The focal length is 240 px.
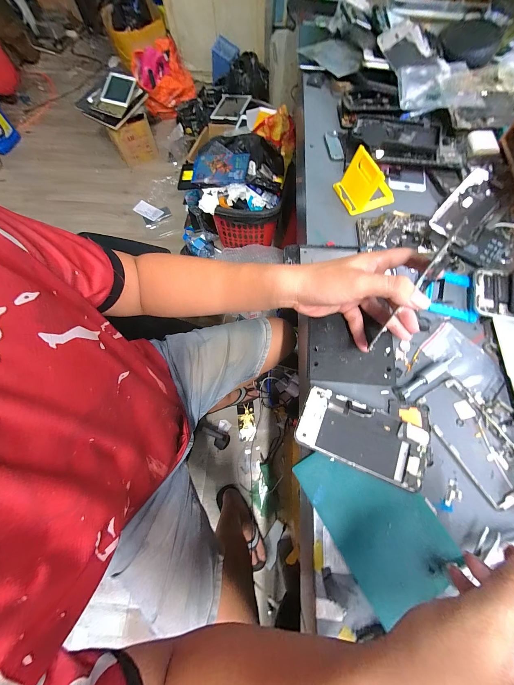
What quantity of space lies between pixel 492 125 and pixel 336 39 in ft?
1.228

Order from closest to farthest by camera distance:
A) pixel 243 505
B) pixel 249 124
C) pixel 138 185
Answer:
pixel 243 505
pixel 249 124
pixel 138 185

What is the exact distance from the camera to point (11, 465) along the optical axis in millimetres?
169

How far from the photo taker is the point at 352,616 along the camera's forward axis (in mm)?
240

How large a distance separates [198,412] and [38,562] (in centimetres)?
40.3

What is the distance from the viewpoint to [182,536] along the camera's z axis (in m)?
0.442

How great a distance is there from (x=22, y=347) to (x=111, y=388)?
0.095 metres

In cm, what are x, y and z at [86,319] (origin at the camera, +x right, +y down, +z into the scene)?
(-17.8, -2.3, 24.8)

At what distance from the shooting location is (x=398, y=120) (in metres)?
0.434

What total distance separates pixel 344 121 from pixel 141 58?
1736mm

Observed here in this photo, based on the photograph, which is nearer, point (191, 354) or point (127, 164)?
point (191, 354)

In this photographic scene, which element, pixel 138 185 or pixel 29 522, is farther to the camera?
pixel 138 185

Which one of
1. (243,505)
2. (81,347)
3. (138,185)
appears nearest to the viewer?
(81,347)

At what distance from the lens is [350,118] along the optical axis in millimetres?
455

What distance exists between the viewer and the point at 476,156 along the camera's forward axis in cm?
41.2

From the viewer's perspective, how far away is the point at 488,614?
14.3cm

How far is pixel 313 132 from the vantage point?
18.26 inches

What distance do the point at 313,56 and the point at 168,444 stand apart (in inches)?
31.42

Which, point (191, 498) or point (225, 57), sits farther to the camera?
point (225, 57)

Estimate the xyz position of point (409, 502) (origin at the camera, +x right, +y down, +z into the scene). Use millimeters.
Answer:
(164, 173, 259)

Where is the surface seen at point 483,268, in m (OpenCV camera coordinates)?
(0.329, -0.107, 0.354)

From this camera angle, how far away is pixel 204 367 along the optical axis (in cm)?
56.3

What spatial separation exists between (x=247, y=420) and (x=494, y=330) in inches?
32.63
